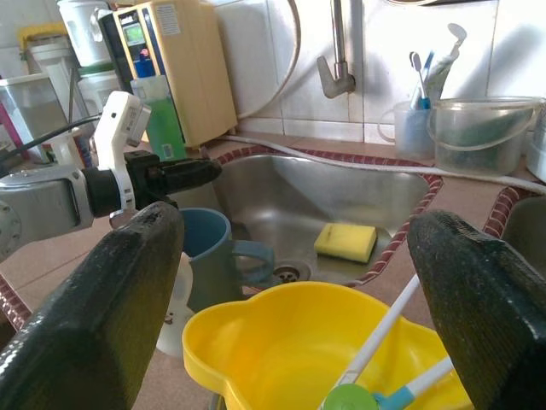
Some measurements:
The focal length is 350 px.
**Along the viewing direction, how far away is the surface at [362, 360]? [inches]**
Roughly 7.0 inches.

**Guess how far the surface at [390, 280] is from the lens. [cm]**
Close to 30.4 centimeters.

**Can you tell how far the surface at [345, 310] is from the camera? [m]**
Maybe 0.213 meters.

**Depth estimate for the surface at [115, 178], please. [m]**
Somewhere near 0.307 meters.

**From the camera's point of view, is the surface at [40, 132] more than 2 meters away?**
no

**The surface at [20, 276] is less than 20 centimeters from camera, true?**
no

